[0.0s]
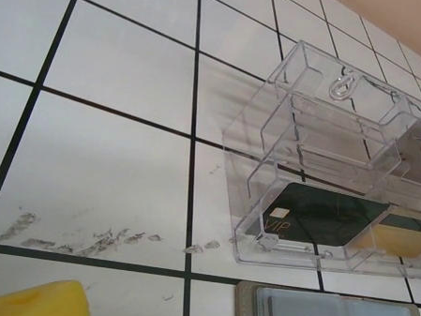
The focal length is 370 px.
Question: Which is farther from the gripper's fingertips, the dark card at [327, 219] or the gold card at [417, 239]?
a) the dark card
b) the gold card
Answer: b) the gold card

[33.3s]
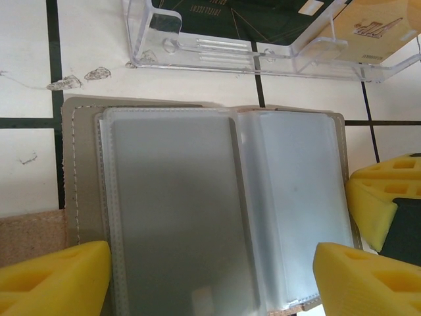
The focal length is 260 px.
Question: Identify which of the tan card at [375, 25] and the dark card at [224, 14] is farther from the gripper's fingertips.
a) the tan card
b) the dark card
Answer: a) the tan card

